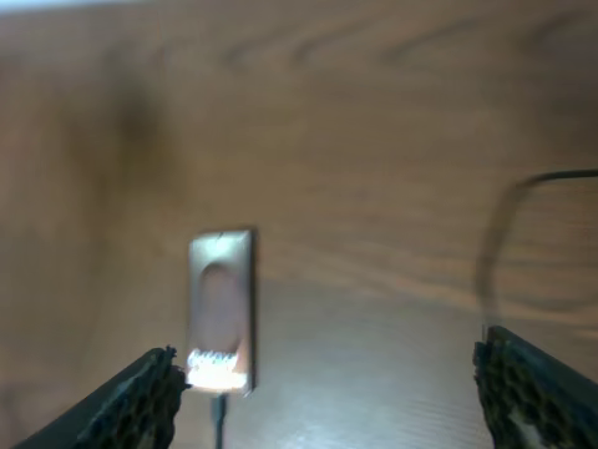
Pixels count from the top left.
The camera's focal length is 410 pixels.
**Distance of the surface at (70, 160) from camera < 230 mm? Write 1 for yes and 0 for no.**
0

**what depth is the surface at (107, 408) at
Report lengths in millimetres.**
71

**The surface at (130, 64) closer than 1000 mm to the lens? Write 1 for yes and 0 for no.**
1

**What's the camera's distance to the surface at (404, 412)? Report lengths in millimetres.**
350

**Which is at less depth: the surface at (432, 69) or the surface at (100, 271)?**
surface at (432, 69)

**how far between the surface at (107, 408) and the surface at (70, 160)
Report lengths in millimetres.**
569

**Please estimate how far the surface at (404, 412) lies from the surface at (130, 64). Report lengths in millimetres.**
532

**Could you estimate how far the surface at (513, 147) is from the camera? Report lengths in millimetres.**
355

